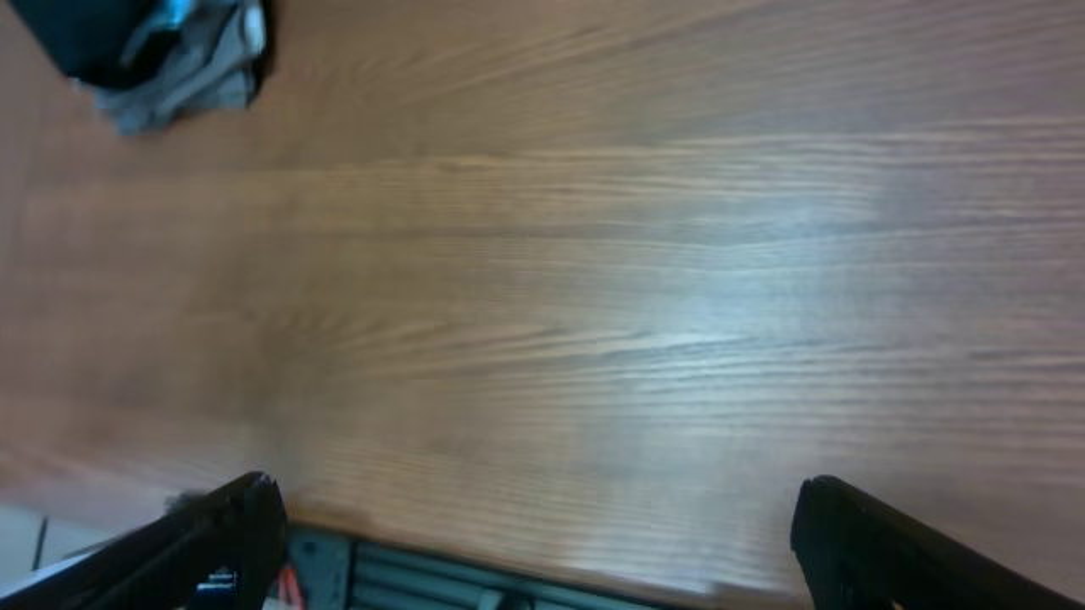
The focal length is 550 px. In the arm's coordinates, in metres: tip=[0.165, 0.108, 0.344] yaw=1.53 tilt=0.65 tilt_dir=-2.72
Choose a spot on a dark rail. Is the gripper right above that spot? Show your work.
Dark rail: pixel (458, 575)
Going straight down, the gripper lands at: (687, 409)
Offset right in the image ≈ -0.190 m
Offset up in the image ≈ -0.142 m
Image right, in the arm's axes = (cos(yaw), sin(yaw)) = (cos(1.53), sin(1.53)) = (0.041, 0.999)
Image up, in the arm's axes = (-sin(yaw), cos(yaw)) = (-0.999, 0.041)
Move = offset right · image right + offset up · image up = -0.190 · (0.041, 0.999) + (-0.142) · (-0.999, 0.041) = (0.134, -0.196) m
Target = tip + move = (0.165, 0.108) + (0.134, -0.196) = (0.299, -0.088) m
Length of the move = √(0.134² + (-0.196)²) = 0.237 m
Lined up (within 0.02 m)? 0.237 ≥ 0.02, so no
